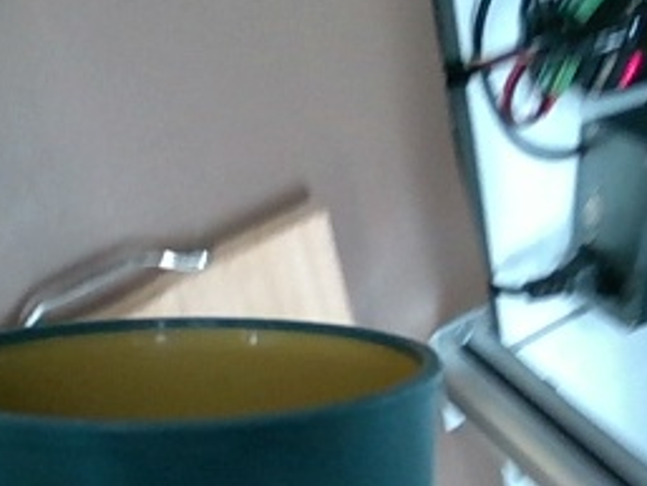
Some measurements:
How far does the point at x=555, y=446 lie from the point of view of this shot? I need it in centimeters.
~51.7 centimetres
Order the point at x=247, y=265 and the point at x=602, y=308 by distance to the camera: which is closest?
The point at x=247, y=265
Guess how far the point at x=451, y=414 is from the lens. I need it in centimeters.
~61.2 centimetres
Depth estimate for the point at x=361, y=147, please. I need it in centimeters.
~50.4 centimetres
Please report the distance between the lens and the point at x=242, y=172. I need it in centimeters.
~47.6 centimetres
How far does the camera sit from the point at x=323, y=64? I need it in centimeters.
~47.4 centimetres
